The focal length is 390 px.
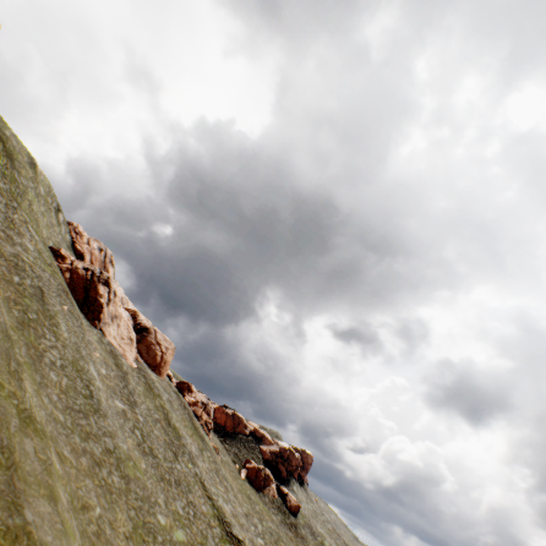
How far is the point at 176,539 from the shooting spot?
31.6 meters

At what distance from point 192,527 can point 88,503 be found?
1547cm

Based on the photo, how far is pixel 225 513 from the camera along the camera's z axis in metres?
42.4

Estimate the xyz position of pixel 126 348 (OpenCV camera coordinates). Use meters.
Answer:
(-20.38, 10.68, 54.01)

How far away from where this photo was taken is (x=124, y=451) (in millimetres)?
33204

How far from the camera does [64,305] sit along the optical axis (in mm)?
41513

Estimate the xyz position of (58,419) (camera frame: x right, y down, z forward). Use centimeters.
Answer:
(-1511, 1036, 2695)

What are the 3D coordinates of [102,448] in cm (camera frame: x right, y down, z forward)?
(-1353, 1398, 3010)

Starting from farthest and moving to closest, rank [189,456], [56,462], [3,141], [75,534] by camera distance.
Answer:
[3,141]
[189,456]
[56,462]
[75,534]

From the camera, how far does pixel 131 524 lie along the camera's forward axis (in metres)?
27.5

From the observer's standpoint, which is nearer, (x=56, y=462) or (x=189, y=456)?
(x=56, y=462)

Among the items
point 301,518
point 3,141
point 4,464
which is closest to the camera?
point 4,464

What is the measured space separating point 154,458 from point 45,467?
22.4 m

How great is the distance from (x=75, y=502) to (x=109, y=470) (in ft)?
23.5

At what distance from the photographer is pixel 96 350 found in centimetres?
4380

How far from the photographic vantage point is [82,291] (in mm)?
50030

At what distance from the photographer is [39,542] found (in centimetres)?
1450

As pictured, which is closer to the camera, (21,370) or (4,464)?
(4,464)

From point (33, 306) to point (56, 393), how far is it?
9.28 m

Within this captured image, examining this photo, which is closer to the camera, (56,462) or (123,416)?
(56,462)

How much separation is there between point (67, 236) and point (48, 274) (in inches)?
1092

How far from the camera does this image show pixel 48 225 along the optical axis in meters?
58.4

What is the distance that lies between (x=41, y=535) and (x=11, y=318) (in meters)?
19.5
